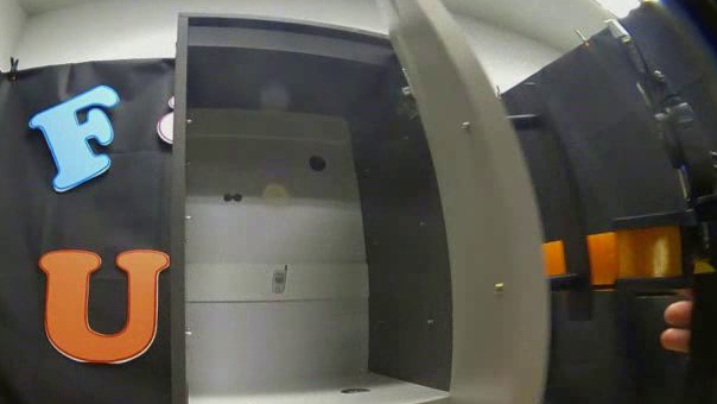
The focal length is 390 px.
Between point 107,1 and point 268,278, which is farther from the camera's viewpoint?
point 107,1

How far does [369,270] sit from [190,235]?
333 millimetres

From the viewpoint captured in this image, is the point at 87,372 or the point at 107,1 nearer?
the point at 87,372

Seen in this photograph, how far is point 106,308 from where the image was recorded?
24.69 inches

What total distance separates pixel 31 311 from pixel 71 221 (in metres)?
0.261

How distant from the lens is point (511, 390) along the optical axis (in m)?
0.342

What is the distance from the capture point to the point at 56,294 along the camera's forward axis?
592 millimetres

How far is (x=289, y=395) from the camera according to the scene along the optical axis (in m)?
0.474

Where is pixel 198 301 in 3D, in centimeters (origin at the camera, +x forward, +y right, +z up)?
(55.5, -25.5, -18.3)

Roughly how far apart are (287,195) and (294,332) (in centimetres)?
27.8

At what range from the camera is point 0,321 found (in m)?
0.500

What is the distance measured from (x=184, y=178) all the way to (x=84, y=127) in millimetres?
673

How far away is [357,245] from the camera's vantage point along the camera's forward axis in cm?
71.3

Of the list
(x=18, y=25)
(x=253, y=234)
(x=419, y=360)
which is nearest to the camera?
(x=419, y=360)

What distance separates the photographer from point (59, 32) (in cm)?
132.1

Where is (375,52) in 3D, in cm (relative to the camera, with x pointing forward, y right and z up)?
(58.4, 4.9, 27.2)

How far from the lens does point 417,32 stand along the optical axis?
0.527 metres

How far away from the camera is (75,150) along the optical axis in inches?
29.54

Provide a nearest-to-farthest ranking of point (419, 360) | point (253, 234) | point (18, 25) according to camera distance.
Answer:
point (419, 360) → point (253, 234) → point (18, 25)

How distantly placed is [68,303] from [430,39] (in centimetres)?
88.2

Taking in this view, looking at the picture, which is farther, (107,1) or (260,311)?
(107,1)

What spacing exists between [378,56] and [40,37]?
6.008 feet

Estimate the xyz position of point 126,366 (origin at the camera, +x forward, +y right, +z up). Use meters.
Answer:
(0.595, -0.454, -0.382)
